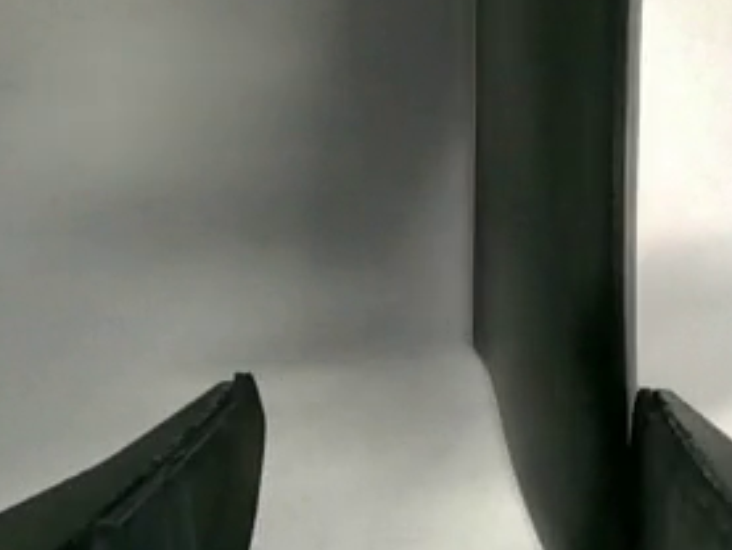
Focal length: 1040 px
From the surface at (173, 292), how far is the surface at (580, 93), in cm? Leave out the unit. 15.3
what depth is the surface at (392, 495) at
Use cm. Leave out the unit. 36.1
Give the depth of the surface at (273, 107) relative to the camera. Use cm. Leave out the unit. 27.0
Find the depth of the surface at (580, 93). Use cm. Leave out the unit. 14.5
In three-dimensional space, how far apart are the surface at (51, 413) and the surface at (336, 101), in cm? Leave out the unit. 10.8
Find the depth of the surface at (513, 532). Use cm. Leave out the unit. 42.1
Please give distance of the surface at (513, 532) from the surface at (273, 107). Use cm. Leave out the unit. 22.9
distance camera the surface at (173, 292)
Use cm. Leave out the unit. 27.2
